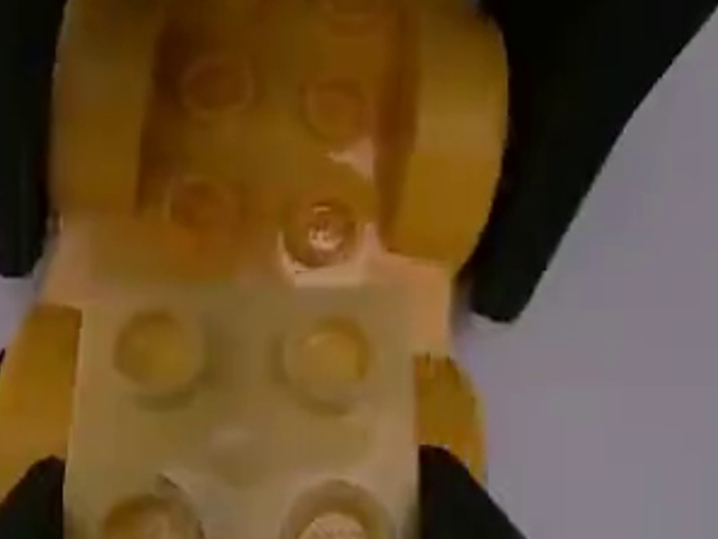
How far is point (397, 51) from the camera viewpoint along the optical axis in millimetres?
117

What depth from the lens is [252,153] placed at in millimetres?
117

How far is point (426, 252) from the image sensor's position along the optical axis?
118 millimetres

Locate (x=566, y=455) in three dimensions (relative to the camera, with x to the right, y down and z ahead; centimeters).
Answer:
(3.0, 2.7, 14.6)

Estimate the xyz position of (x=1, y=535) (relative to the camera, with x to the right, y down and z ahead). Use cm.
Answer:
(-2.8, 2.1, 7.4)

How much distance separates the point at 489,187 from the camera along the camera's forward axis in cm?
11.5

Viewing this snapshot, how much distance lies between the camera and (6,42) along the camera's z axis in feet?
0.309

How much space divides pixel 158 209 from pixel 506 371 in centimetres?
6.0

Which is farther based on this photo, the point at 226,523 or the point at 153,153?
the point at 153,153

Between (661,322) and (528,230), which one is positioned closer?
(528,230)

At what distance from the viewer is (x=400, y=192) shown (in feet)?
0.372

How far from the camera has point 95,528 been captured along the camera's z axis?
82 millimetres

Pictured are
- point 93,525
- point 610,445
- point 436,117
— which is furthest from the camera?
point 610,445

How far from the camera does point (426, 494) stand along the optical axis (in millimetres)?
87

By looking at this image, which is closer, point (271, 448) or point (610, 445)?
point (271, 448)

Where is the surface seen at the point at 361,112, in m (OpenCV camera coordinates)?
(0.000, -0.020, 0.119)

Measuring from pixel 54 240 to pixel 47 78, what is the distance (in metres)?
0.026

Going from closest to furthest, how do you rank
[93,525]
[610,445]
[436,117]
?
1. [93,525]
2. [436,117]
3. [610,445]

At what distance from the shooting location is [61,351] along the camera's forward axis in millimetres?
109

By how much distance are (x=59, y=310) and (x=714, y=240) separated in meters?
0.102

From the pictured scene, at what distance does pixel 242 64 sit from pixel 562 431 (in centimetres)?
7.2

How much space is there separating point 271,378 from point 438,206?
0.115 ft

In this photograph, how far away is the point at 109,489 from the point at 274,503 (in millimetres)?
14
